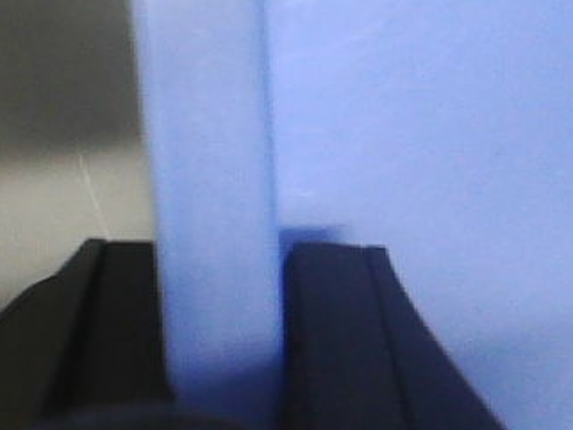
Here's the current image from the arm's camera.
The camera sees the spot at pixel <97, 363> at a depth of 3.5 in.
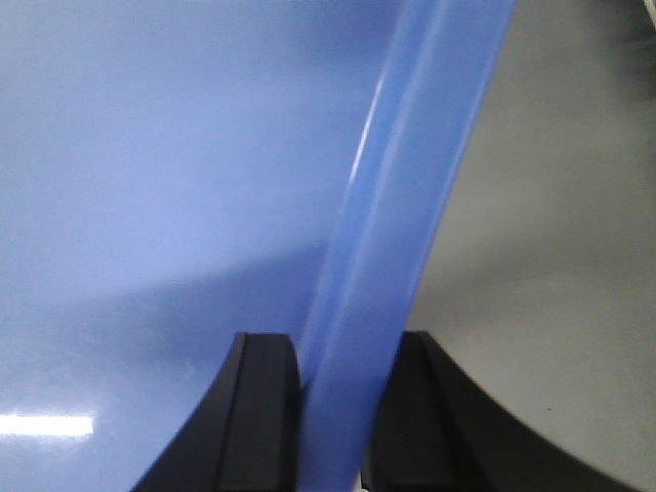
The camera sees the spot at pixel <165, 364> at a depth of 6.1 in.
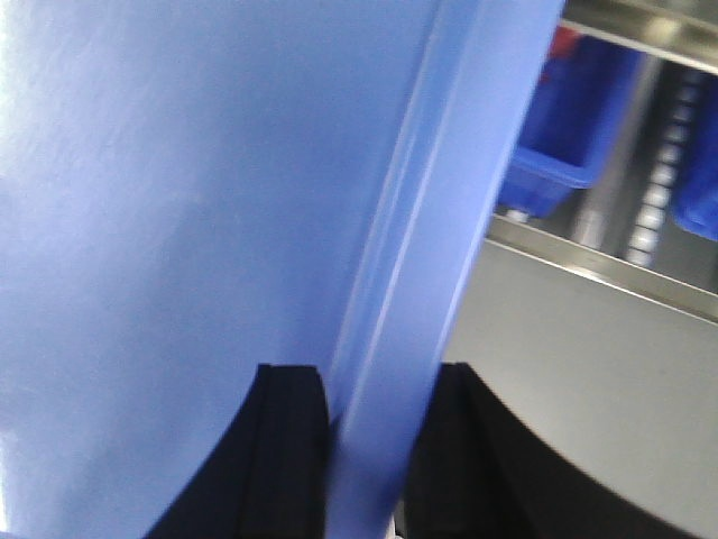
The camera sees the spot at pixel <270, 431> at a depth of 3.3 in.
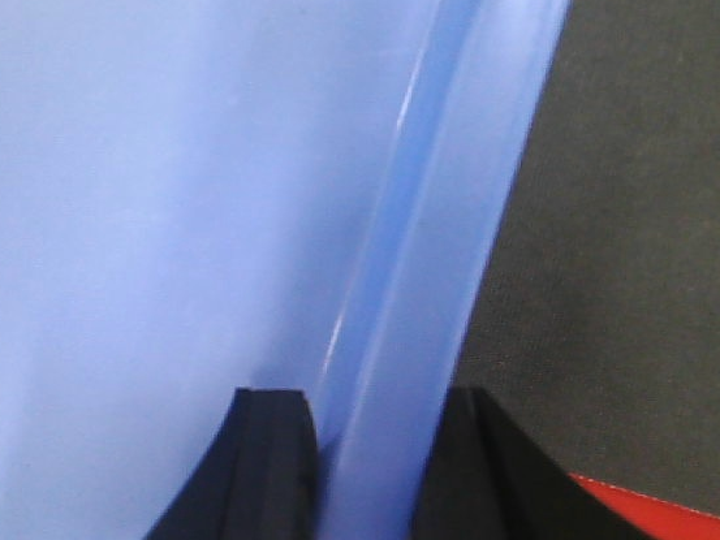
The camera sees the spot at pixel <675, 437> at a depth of 12.5 in.
